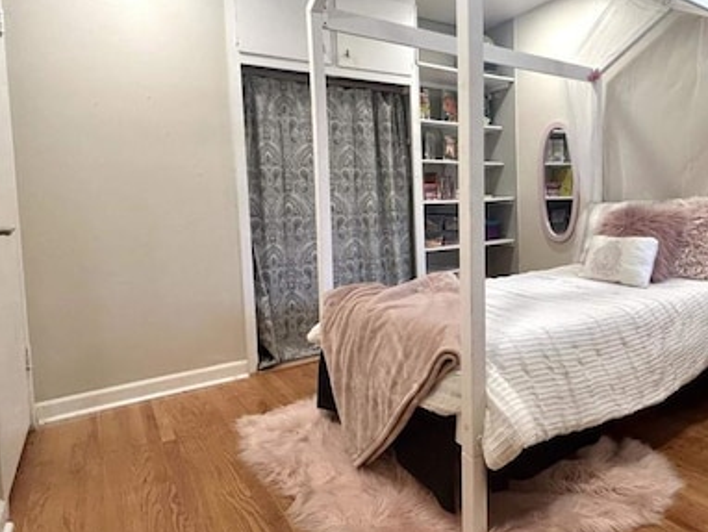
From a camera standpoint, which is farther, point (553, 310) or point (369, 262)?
point (369, 262)

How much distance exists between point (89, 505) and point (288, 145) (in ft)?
6.94

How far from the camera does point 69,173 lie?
2.70 m

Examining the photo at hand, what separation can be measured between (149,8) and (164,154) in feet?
2.58

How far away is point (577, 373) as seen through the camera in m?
1.49

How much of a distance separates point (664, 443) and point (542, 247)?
2.00 meters

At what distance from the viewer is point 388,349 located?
67.7 inches

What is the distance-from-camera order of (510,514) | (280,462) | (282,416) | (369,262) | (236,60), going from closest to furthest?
(510,514)
(280,462)
(282,416)
(236,60)
(369,262)

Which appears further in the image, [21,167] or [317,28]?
[21,167]

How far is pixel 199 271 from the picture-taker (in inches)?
119

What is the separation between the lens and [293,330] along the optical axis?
3391 mm

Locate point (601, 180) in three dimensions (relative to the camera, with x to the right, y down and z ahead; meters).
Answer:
(1.72, -0.59, 2.99)

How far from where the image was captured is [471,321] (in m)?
1.29

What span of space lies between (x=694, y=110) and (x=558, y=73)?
84cm

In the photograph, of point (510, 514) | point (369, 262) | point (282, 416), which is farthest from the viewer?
point (369, 262)

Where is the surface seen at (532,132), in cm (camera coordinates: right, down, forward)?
(147, -109, 360)

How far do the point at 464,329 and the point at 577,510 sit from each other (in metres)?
0.76

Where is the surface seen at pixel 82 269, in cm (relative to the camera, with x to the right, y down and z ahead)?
(-134, 0, 278)

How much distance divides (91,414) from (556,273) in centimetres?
259

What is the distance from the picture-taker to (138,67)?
2761mm

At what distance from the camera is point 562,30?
3233 millimetres

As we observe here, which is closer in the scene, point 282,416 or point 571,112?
point 282,416

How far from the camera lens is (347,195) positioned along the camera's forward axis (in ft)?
11.2
